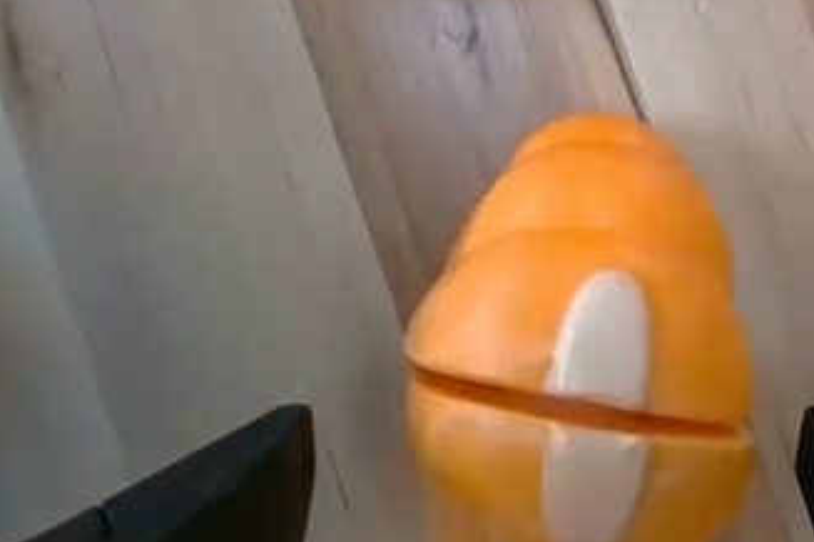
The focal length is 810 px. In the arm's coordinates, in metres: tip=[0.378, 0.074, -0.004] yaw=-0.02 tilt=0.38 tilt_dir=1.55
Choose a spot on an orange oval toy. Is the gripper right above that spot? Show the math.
Orange oval toy: at (576, 334)
Spot straight below the gripper: (575, 448)
Offset right in the picture: about -0.001 m
Offset up in the picture: about 0.015 m
Picture right, in the arm's axes = (cos(yaw), sin(yaw)) = (cos(-0.02), sin(-0.02)) = (1.000, -0.020)
Picture up, in the arm's axes = (-sin(yaw), cos(yaw)) = (0.020, 1.000)
Move = offset right * picture right + offset up * picture up = -0.001 * (1.000, -0.020) + 0.015 * (0.020, 1.000) = (-0.001, 0.015) m
Target = tip + move = (0.378, 0.074) + (-0.001, 0.015) = (0.377, 0.089) m
Length of the move = sqrt((-0.001)^2 + 0.015^2) = 0.015 m
Lined up (within 0.02 m)? 0.015 < 0.02, so yes
